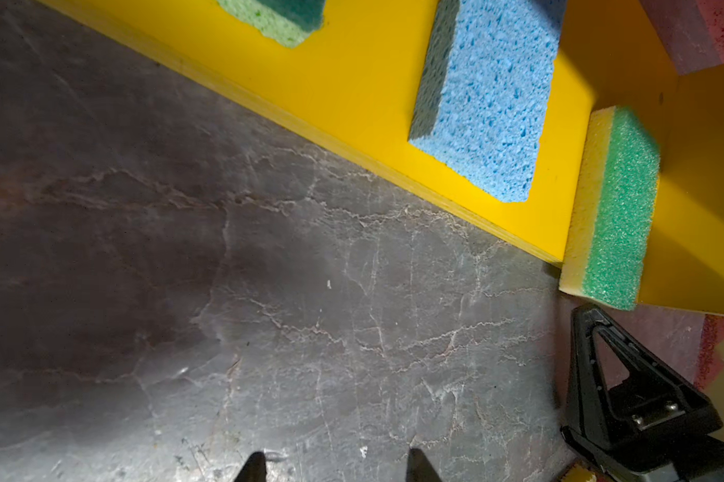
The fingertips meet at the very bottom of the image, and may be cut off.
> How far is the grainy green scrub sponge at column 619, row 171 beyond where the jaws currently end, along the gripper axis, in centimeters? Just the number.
16.8
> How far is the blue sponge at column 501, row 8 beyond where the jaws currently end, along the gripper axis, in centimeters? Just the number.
12.8
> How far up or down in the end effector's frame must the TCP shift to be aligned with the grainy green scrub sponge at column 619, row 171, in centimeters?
up 3.9
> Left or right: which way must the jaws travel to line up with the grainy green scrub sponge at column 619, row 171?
right
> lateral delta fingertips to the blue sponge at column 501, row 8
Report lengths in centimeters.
right 7.6
